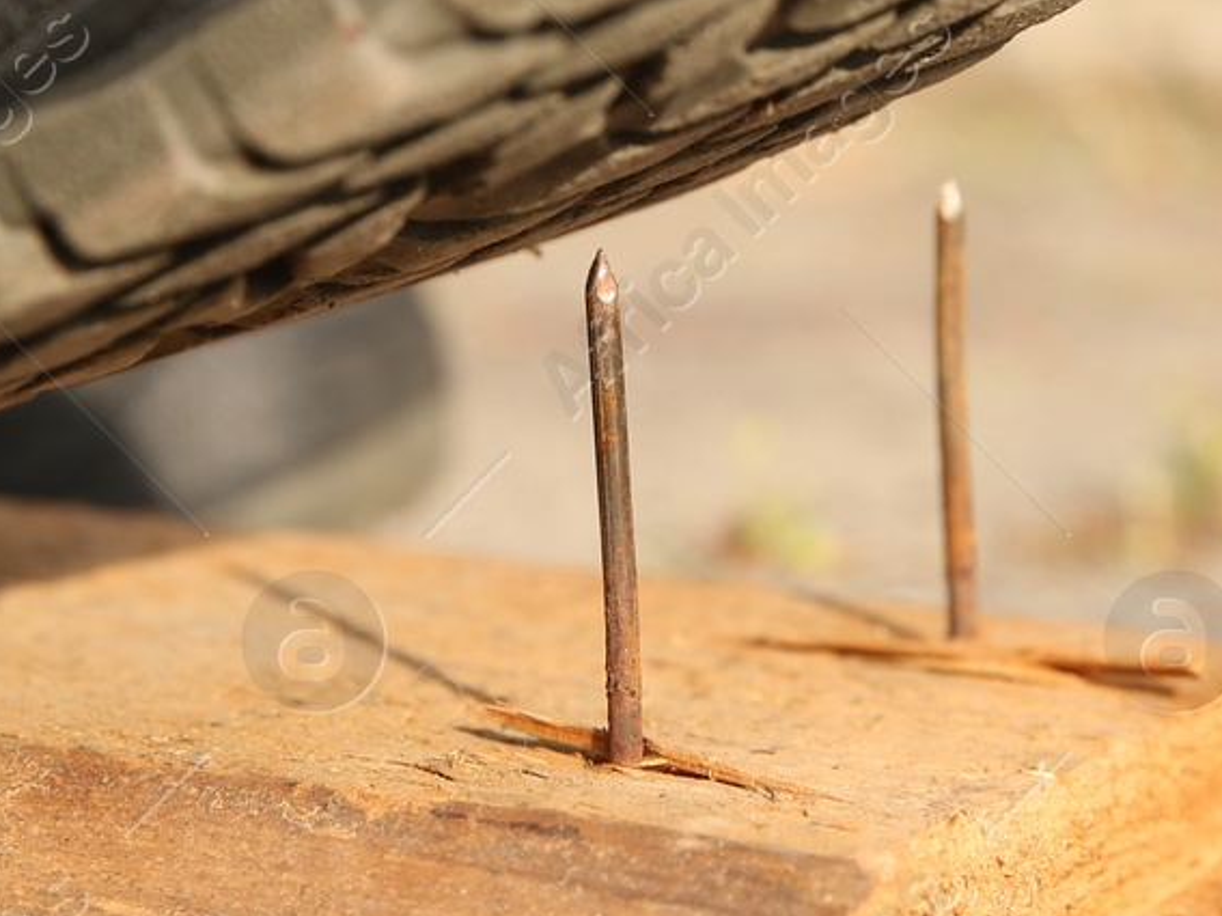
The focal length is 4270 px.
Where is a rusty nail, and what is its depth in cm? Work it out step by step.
Position in the image: (617, 522)
Endpoints: (600, 253), (626, 764)
Span in pixels = √((626 − 600)² + (764 − 253)²) = 512 px
Actual span ≈ 5.3 cm
Depth = focal length × actual span / span in pixels = 4270 × 5.3 / 512 = 44.2 cm
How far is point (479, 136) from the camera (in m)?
0.391
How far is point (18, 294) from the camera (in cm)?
39.6
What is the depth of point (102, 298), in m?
0.400
